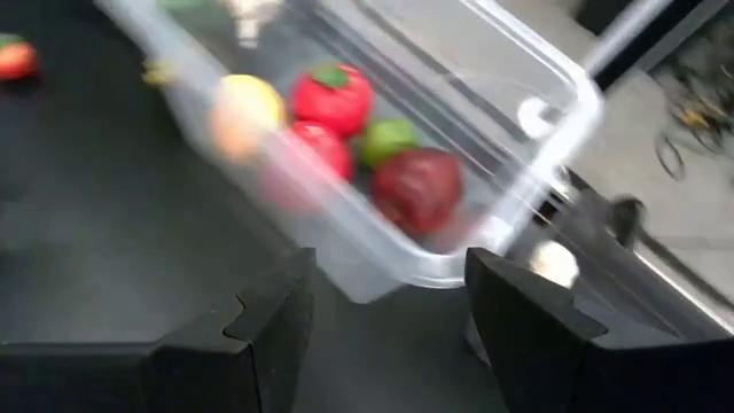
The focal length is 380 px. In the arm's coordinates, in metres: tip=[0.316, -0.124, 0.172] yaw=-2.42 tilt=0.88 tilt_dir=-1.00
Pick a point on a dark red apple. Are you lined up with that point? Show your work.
Dark red apple: pixel (416, 179)
Going straight down, the gripper lands at: (334, 352)
Gap right in the picture ≈ 0.048 m
Gap up in the picture ≈ 0.111 m
Picture right, in the arm's axes = (cos(yaw), sin(yaw)) = (cos(-2.42), sin(-2.42)) = (-0.751, -0.661)
Picture up, in the arm's axes = (-sin(yaw), cos(yaw)) = (0.661, -0.751)
Move = gap right × picture right + gap up × picture up = 0.048 × (-0.751, -0.661) + 0.111 × (0.661, -0.751) = (0.037, -0.115) m
New position = tip + move = (0.316, -0.124) + (0.037, -0.115) = (0.353, -0.239) m
Distance to move = √(0.037² + (-0.115)²) = 0.121 m
Lined up (within 0.02 m)? 0.121 ≥ 0.02, so no
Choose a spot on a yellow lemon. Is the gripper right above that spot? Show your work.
Yellow lemon: pixel (248, 110)
Going straight down, the gripper lands at: (334, 352)
Gap right in the picture ≈ -0.058 m
Gap up in the picture ≈ 0.081 m
Picture right, in the arm's axes = (cos(yaw), sin(yaw)) = (cos(-2.42), sin(-2.42)) = (-0.751, -0.661)
Picture up, in the arm's axes = (-sin(yaw), cos(yaw)) = (0.661, -0.751)
Move = gap right × picture right + gap up × picture up = -0.058 × (-0.751, -0.661) + 0.081 × (0.661, -0.751) = (0.097, -0.022) m
New position = tip + move = (0.316, -0.124) + (0.097, -0.022) = (0.413, -0.146) m
Distance to move = √(0.097² + (-0.022)²) = 0.099 m
Lined up (within 0.02 m)? 0.099 ≥ 0.02, so no
